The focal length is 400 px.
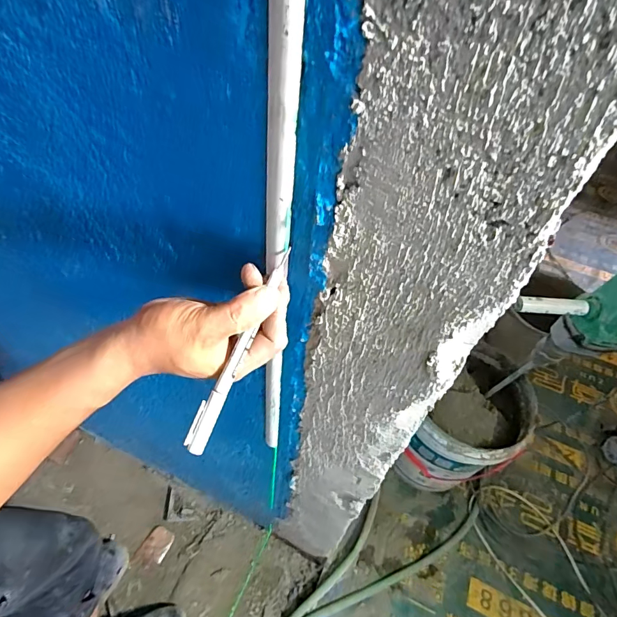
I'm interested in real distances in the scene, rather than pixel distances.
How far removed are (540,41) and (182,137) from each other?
0.225 meters

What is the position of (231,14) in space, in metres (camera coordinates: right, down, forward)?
(-0.042, -0.160, 0.218)

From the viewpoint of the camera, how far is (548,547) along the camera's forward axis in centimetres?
105.9

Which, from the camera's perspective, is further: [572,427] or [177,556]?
[572,427]

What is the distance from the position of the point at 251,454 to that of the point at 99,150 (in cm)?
55.8

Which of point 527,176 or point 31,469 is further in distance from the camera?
point 31,469

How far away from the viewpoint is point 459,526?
106.7cm

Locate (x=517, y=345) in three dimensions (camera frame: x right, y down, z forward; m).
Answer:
(0.676, 0.120, 1.280)

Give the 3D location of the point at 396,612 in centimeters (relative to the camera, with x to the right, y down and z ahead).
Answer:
(21.2, 73.1, 95.0)

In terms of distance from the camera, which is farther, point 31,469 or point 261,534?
point 261,534

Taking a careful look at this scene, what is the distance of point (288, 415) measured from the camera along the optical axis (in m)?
0.522

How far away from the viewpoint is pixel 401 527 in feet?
3.494

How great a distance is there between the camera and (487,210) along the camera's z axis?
227 mm

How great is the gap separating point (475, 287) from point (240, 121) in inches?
7.46

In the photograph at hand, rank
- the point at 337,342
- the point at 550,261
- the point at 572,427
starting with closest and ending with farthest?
the point at 337,342 → the point at 572,427 → the point at 550,261

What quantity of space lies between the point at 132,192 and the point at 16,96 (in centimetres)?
11.5

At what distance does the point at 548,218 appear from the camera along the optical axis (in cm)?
21.6

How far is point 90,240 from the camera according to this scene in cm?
43.9

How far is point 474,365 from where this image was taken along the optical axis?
1.079 m

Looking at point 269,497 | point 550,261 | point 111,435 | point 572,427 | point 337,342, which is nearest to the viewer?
point 337,342

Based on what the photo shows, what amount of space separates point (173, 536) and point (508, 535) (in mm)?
917

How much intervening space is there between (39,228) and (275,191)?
348 millimetres

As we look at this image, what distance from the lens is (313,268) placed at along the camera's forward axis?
0.314m
